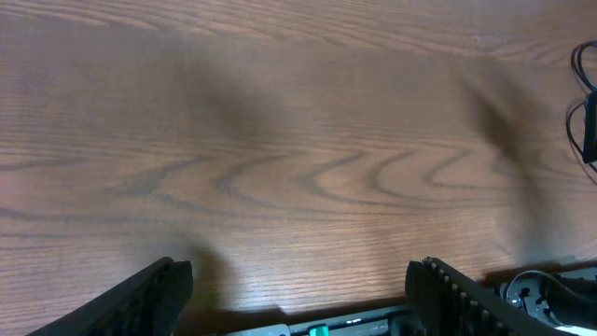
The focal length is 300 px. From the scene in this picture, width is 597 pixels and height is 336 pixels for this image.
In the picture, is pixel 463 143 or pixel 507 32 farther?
pixel 507 32

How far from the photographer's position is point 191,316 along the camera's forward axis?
336mm

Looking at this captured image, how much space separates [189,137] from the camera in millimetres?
384

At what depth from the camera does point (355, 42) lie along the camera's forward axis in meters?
0.494

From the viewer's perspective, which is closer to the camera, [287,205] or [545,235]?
[287,205]

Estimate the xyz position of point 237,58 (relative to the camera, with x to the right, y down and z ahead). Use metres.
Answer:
(-0.090, -0.157, 0.429)

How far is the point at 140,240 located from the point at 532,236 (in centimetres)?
58.2

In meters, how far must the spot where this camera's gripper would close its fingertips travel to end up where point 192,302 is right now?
0.297

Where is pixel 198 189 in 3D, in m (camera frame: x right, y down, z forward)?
(-0.126, 0.025, 0.372)

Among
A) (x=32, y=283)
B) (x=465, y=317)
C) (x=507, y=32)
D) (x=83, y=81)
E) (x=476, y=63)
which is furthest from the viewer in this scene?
(x=507, y=32)

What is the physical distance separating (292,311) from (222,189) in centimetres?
17.1

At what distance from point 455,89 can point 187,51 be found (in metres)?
0.442

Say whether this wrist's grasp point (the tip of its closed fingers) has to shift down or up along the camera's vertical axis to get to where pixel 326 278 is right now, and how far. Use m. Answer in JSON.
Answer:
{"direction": "down", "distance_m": 0.106}

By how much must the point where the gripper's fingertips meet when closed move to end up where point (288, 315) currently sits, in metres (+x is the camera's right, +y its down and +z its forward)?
(-0.014, 0.142, 0.269)

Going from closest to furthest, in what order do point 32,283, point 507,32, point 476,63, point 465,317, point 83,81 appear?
point 465,317 → point 32,283 → point 83,81 → point 476,63 → point 507,32

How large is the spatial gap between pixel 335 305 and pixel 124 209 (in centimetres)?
27.8

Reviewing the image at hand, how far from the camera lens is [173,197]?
361 millimetres

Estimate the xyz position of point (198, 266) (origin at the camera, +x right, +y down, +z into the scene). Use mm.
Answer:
(-119, 113, 350)

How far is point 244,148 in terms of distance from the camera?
15.73 inches

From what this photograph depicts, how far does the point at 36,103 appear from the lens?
0.347 meters

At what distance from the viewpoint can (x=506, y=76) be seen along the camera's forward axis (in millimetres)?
570

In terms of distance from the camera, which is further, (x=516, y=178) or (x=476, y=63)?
(x=476, y=63)

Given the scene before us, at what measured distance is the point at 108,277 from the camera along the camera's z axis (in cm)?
32.4

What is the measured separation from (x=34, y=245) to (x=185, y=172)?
0.167 meters

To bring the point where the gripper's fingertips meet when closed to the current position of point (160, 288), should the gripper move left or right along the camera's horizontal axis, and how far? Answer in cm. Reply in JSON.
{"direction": "left", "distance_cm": 3.6}

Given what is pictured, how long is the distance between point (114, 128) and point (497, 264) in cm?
57.0

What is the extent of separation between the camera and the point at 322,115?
0.443 meters
